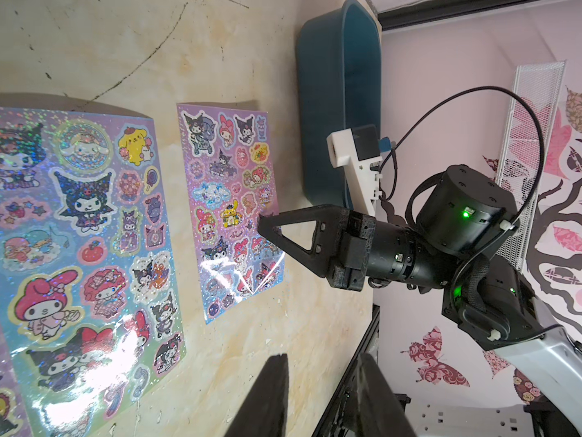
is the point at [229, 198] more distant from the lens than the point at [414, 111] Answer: no
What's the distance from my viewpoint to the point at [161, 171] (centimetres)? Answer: 19.8 centimeters
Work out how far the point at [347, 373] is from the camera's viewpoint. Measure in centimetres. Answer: 60.5 centimeters
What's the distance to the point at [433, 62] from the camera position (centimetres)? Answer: 63.2 centimeters
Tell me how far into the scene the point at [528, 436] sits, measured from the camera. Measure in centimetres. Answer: 34.0 centimeters
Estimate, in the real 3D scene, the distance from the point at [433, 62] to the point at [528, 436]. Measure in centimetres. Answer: 69.3 centimeters
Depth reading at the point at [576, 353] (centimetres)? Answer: 23.8 centimeters
